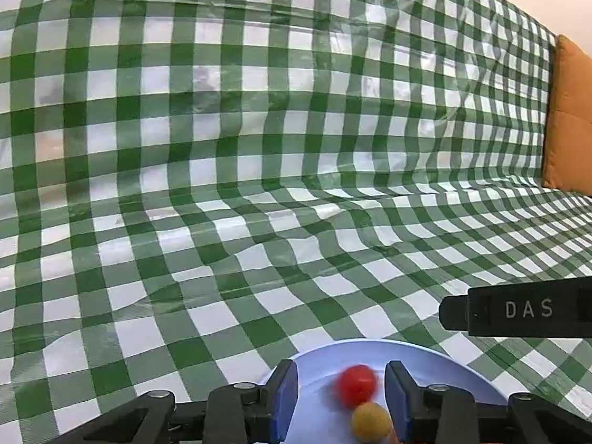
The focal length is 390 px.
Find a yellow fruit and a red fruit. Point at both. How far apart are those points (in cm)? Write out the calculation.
Yellow fruit: pixel (369, 418), depth ~ 23.0 cm
Red fruit: pixel (358, 383), depth ~ 24.8 cm
Gap in the image plane ~ 2.0 cm
Depth gap = 24.8 - 23.0 = 1.8 cm
Distance = sqrt(gap in the image plane**2 + depth gap**2) = sqrt(2.0**2 + 1.8**2) = 2.7 cm
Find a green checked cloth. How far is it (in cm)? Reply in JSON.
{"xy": [217, 151], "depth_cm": 43.5}
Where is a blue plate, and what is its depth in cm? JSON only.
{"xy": [320, 437], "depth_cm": 22.9}
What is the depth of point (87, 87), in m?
0.30
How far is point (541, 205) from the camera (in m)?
0.75
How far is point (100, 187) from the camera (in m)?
0.36
